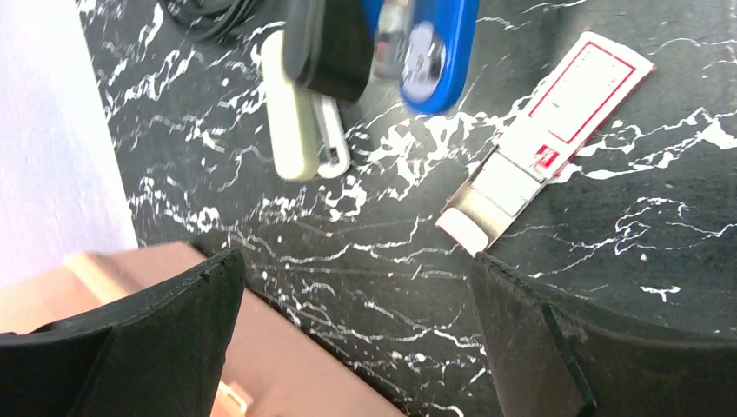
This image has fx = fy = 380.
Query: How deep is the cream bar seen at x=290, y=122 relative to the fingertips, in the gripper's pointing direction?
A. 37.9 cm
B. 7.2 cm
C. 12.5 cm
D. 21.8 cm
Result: C.
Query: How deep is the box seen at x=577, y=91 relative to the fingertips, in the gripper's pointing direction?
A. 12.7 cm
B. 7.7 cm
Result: B.
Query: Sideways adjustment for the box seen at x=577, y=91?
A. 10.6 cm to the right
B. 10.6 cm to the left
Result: A.
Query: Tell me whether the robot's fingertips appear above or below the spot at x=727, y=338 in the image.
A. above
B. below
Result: A.
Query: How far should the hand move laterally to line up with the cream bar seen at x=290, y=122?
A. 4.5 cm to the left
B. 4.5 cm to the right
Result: A.
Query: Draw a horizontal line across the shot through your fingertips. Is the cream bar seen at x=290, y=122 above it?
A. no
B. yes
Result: B.
